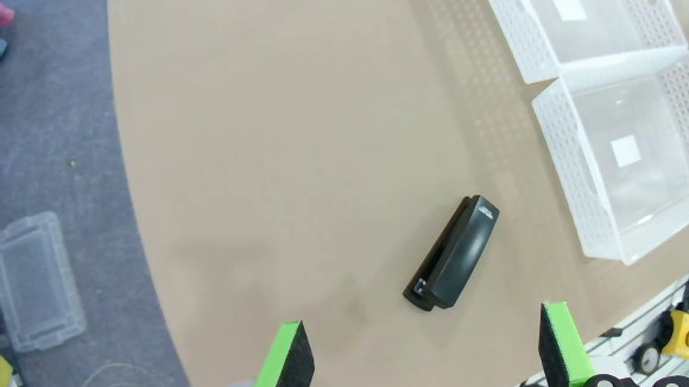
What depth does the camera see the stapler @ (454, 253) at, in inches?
Depth: 14.9 in.
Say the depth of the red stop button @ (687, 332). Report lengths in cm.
59.9 cm.
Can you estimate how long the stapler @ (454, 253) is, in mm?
Roughly 120 mm at its longest.
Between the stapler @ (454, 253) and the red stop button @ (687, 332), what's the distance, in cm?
Around 55.5 cm, point to point.
